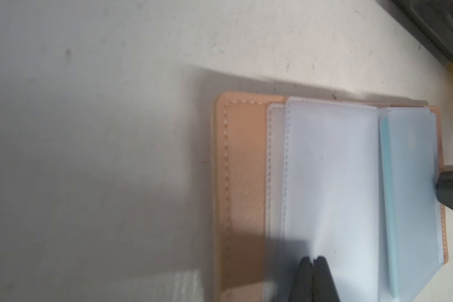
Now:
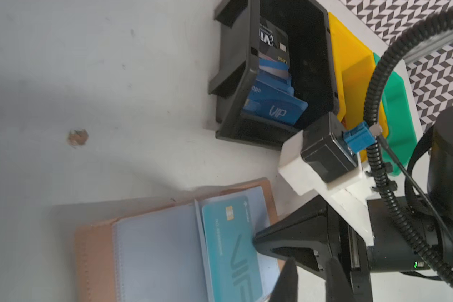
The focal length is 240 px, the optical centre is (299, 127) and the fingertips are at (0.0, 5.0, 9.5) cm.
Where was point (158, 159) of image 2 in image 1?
[321, 23]
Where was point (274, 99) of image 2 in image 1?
out of view
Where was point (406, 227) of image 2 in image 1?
out of view
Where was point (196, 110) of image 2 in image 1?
out of view
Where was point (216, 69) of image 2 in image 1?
out of view
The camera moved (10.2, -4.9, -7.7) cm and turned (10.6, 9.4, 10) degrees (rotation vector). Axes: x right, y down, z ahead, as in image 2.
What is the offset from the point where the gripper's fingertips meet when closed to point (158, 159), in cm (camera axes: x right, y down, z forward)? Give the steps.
Match in image 1: (321, 23)
Lens distortion: small
With the camera's turn undone = (321, 23) rotated by (-10.6, -9.4, -10) degrees = (268, 73)
Disparity in x = 268 - 158 = 110 px
Pixels from centre = 268 - 299 = -31 px
Depth = (focal length * move right - pixels from centre * move ahead) / disparity = (240 * 10.2 - (-31) * (-7.7)) / 110 = (2448 - 238.7) / 110 = 2209.3 / 110 = 20.1 cm
Right of the camera: about -11.9 cm
Down from the camera: about 2.5 cm
Offset = (right, down, depth) - fingertips = (-11.9, 2.5, 20.1) - (0.0, 5.0, 9.5) = (-11.9, -2.5, 10.6) cm
Between the fingers? no
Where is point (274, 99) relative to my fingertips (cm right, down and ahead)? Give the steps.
Match in image 1: out of view, so can't triangulate
Estimated depth: about 25.7 cm
Right of the camera: about -2.7 cm
Down from the camera: about -2.8 cm
Offset = (right, down, depth) - fingertips = (-2.7, -2.8, 25.7) - (0.0, 5.0, 9.5) = (-2.7, -7.8, 16.2) cm
Between the fingers? no
